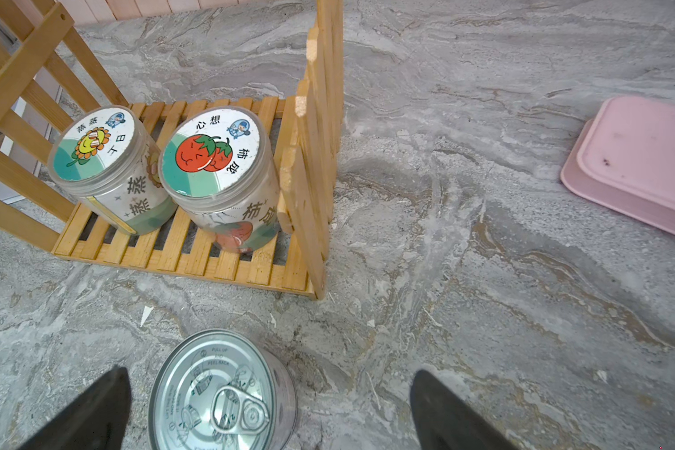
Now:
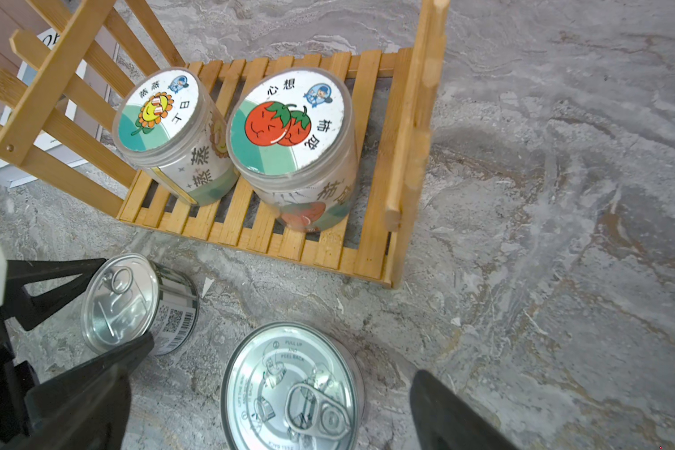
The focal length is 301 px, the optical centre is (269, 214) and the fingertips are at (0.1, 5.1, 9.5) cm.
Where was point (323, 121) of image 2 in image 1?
[242, 149]
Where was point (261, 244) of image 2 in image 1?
[198, 267]
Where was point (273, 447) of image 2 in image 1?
out of view
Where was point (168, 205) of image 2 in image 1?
[107, 237]
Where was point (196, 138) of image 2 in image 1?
[132, 168]
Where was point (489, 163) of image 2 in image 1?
[391, 187]
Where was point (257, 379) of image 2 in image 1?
[185, 389]
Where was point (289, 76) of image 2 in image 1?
[215, 113]
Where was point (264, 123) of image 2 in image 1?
[192, 153]
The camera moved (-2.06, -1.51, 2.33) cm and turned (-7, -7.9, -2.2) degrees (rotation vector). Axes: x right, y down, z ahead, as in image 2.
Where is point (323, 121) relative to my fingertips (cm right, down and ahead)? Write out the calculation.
Same point in image 1: (242, 149)
Lens distortion: small
With the camera's turn undone = (242, 149) rotated by (7, 7.9, 2.2) degrees = (287, 109)
Parallax in x = 287 - 323 = -36 px
Pixels from centre = 287 - 269 = 18 px
Depth = (focal length * move right - pixels from centre * move ahead) / parallax = (301 * (-2.06) - 18 * 2.33) / (-36) = (-620.06 - 41.94) / (-36) = -662 / (-36) = 18.4 cm
Right of the camera: about 3.3 cm
Down from the camera: about -5.3 cm
Offset = (right, down, depth) - fingertips = (3.3, -5.3, 18.4) - (0.1, 5.1, 9.5) = (3.2, -10.4, 8.9) cm
If I closed now, would that point be between the fingertips? no
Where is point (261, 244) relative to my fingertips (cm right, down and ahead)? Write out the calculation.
Same point in image 1: (198, 267)
Lens distortion: small
With the camera's turn undone = (198, 267) rotated by (7, 7.9, 2.2) degrees = (240, 227)
Parallax in x = 240 - 261 = -21 px
Pixels from centre = 240 - 269 = -29 px
Depth = (focal length * move right - pixels from centre * move ahead) / parallax = (301 * (-2.06) - (-29) * 2.33) / (-21) = (-620.06 - (-67.57)) / (-21) = -552.49 / (-21) = 26.3 cm
Right of the camera = (x - centre x) * depth / focal length = (261 - 269) * 26.3 / 301 = -0.7 cm
Down from the camera = (y - centre y) * depth / focal length = (244 - 214) * 26.3 / 301 = 2.6 cm
Offset = (right, down, depth) - fingertips = (-0.7, 2.6, 26.3) - (0.1, 5.1, 9.5) = (-0.8, -2.5, 16.8) cm
If I closed now, would that point be between the fingertips? no
